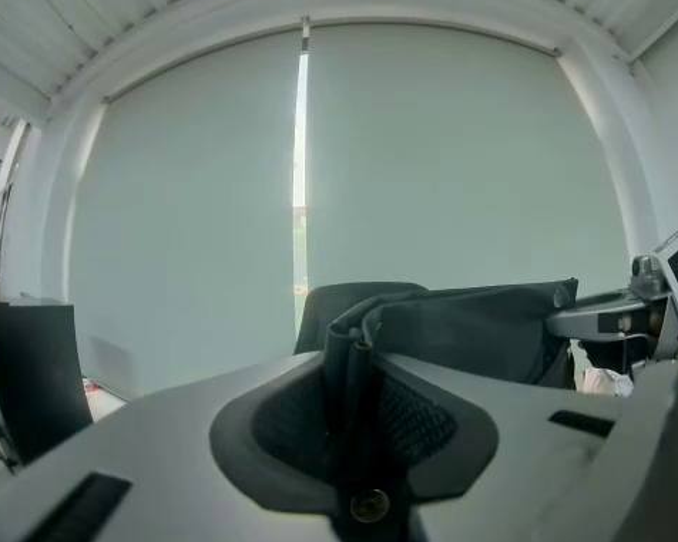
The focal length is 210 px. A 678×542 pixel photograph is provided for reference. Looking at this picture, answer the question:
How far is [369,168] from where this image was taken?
2.639ft

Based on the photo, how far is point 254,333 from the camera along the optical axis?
2.728ft

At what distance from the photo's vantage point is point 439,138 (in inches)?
30.76

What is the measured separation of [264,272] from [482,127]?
46.88 inches

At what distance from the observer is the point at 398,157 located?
2.610 ft

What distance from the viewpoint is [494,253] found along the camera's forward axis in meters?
0.764

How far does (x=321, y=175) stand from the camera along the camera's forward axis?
32.23 inches

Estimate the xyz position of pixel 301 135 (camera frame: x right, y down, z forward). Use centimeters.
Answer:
(-17.1, -58.9, 82.7)

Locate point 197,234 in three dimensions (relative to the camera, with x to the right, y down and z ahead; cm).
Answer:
(-63.5, -15.4, 86.1)

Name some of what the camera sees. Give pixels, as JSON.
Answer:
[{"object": "bag", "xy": [477, 329]}]

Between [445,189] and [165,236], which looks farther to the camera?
[165,236]

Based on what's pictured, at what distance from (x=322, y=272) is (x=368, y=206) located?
309 millimetres

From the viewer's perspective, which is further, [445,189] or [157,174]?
[157,174]

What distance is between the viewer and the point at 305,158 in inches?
32.48

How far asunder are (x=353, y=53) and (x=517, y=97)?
3.143 feet

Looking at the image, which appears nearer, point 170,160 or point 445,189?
point 445,189

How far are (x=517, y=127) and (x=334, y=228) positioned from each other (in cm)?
108.7

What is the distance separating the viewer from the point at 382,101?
80.2cm
